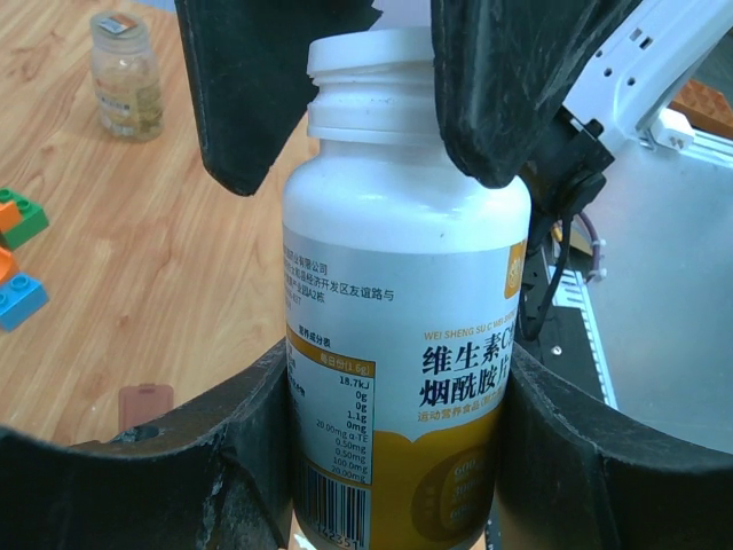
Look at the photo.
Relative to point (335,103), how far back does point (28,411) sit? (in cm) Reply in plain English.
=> In this image, point (28,411) is behind point (335,103) by roughly 22.0cm.
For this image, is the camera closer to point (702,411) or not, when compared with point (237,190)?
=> No
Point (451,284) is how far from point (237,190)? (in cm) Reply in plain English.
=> Point (237,190) and point (451,284) sit about 5.9cm from each other.
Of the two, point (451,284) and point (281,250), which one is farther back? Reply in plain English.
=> Looking at point (451,284) and point (281,250), the one further back is point (281,250).
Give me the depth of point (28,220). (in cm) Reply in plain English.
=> Along the camera's viewing axis, point (28,220) is 36.6cm out.
